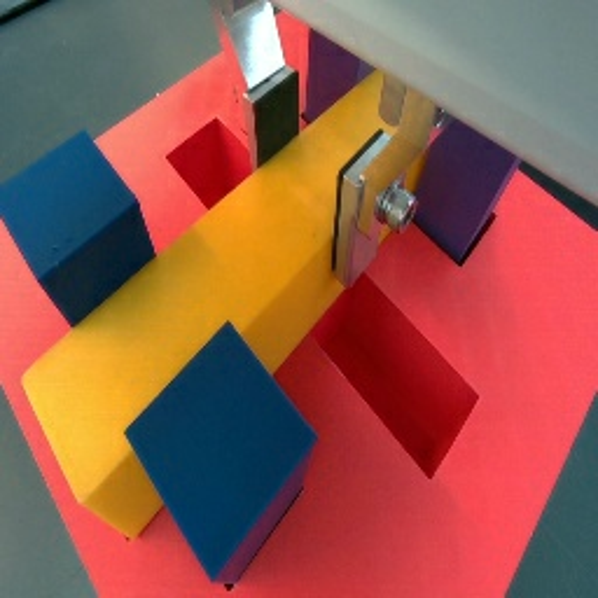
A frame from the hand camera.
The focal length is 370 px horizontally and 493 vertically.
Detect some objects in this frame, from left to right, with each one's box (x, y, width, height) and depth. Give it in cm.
blue block: [0, 133, 154, 192], 9.9 cm
red board: [0, 58, 598, 540], 15.3 cm
blue block: [126, 325, 189, 259], 8.0 cm
purple block: [304, 30, 67, 91], 16.7 cm
purple block: [416, 121, 103, 143], 14.6 cm

